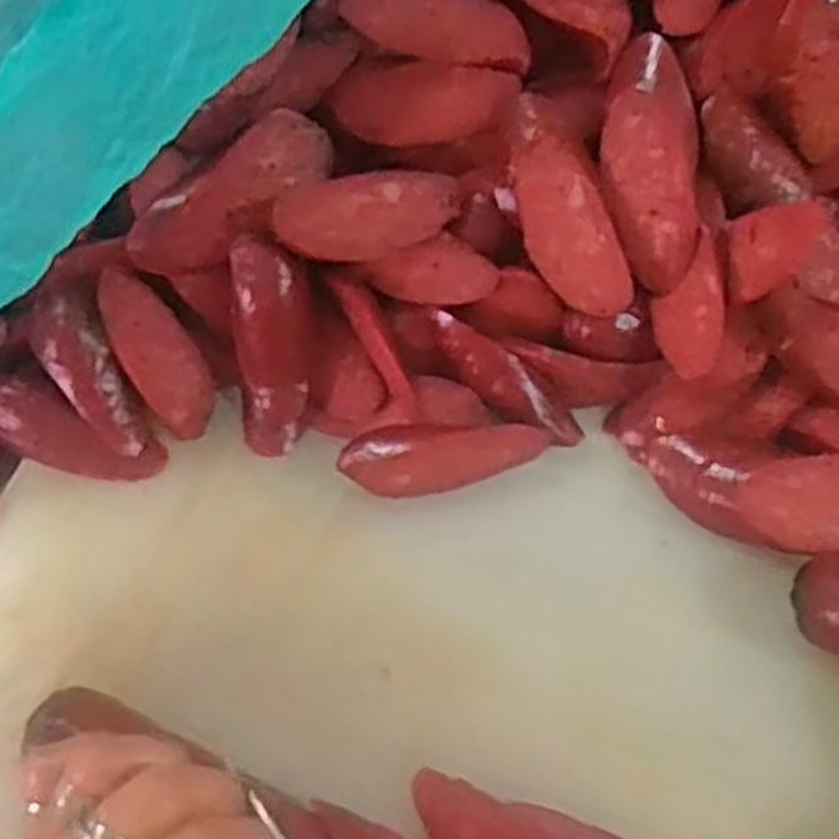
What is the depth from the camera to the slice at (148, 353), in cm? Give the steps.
Edges: (102, 271), (206, 427)
Actual span across the view: about 7.6 cm
Apparent span = sqrt((206 - 102)^2 + (427 - 271)^2) = 187 px
Focal length: about 1010 px
Distance = focal length * actual span / apparent span = 1010 * 7.6 / 187 = 41.0 cm
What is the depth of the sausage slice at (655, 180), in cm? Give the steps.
Edges: (648, 33), (653, 294)
Actual span across the view: about 10.3 cm
Apparent span = sqrt((653 - 648)^2 + (294 - 33)^2) = 261 px
Distance = focal length * actual span / apparent span = 1010 * 10.3 / 261 = 39.9 cm
